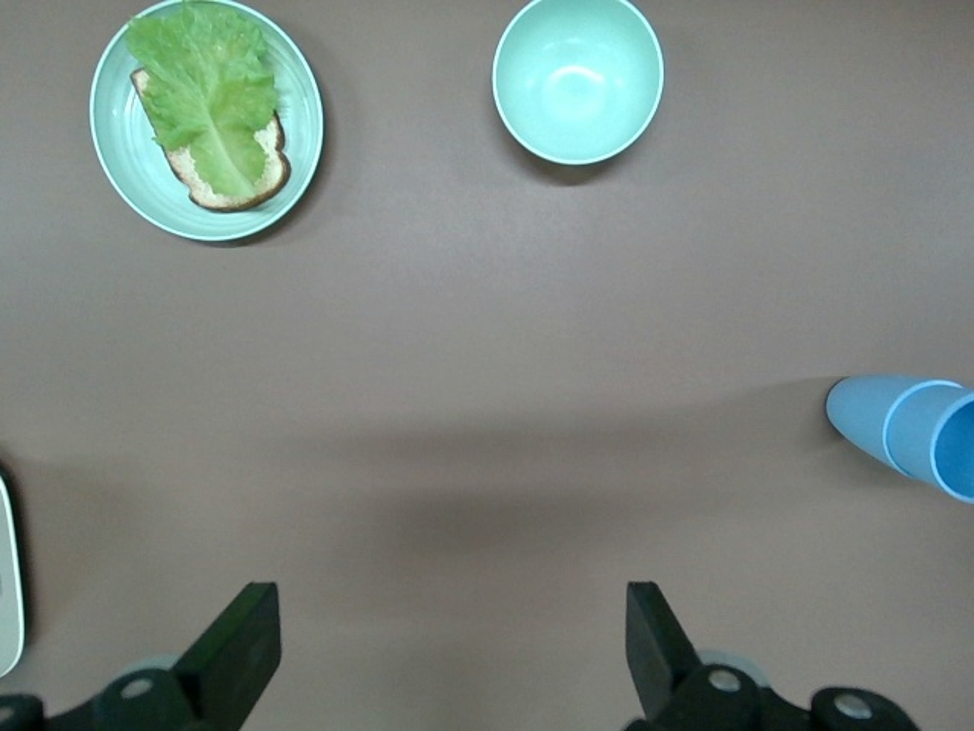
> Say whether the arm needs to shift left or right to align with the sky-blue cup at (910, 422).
Right.
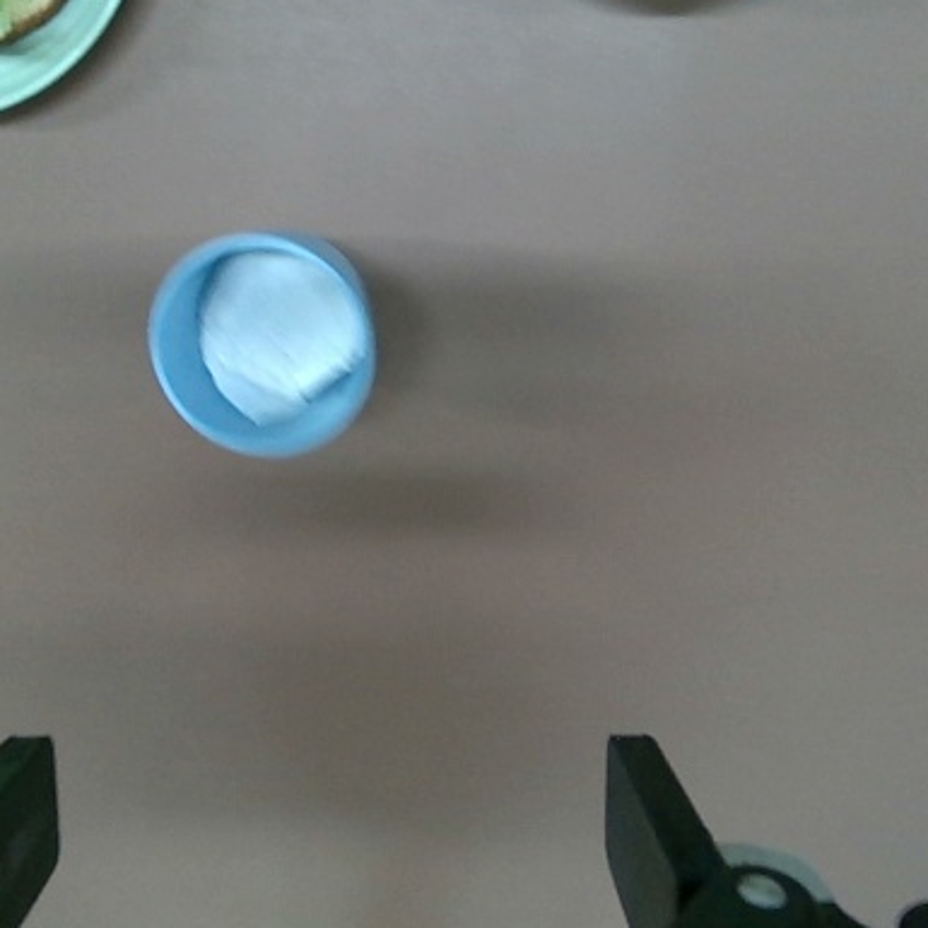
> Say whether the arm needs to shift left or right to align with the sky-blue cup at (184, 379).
Left.
